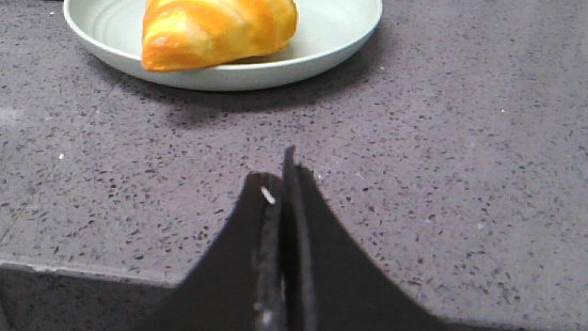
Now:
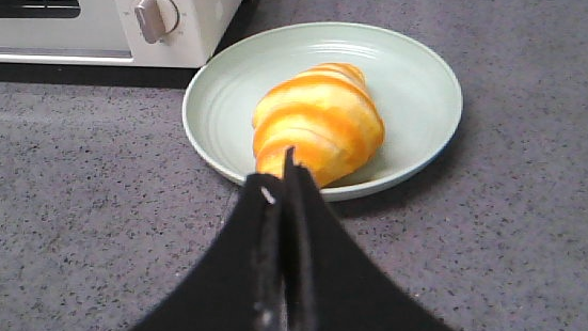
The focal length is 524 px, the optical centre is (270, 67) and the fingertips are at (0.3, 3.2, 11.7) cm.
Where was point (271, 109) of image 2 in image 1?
out of view
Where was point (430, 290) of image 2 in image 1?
[337, 173]
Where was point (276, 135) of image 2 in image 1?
out of view
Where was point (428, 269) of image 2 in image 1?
[336, 155]
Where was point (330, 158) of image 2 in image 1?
[232, 26]
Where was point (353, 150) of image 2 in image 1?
[261, 27]
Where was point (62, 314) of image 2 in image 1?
out of view
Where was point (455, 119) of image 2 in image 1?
[373, 23]
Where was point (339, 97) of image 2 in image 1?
out of view
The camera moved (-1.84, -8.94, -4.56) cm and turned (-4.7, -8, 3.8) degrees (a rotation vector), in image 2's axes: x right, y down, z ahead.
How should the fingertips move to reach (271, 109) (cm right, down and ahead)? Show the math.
In image 1: out of view, so can't triangulate
Estimated depth ≈ 31.6 cm
Right of the camera = (x - centre x) * depth / focal length = (271 - 270) * 31.6 / 524 = 0.1 cm
Down from the camera = (y - centre y) * depth / focal length = (109 - 67) * 31.6 / 524 = 2.5 cm
Offset = (right, down, depth) - fingertips = (0.1, 2.5, 31.6) - (0.3, 3.2, 11.7) = (-0.2, -0.7, 19.9) cm
Between the fingers? no
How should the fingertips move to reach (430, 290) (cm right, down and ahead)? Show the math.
In image 1: (337, 173)
Lens distortion: small
Corrected for the turn = (337, 173) rotated by (4.7, 8, -3.8) degrees = (417, 124)
Disparity in y = 124 - 290 = -166 px
Pixels from centre = 124 - 67 = 57 px
Depth = (focal length * move down - pixels from centre * move ahead) / disparity = (524 * (-8.94) - 57 * (-4.56)) / (-166) = (-4684.56 - (-259.92)) / (-166) = -4424.64 / (-166) = 26.7 cm
Right of the camera = (x - centre x) * depth / focal length = (430 - 270) * 26.7 / 524 = 8.2 cm
Down from the camera = (y - centre y) * depth / focal length = (290 - 67) * 26.7 / 524 = 11.4 cm
Offset = (right, down, depth) - fingertips = (8.2, 11.4, 26.7) - (0.3, 3.2, 11.7) = (7.9, 8.2, 15.0) cm
Between the fingers? no
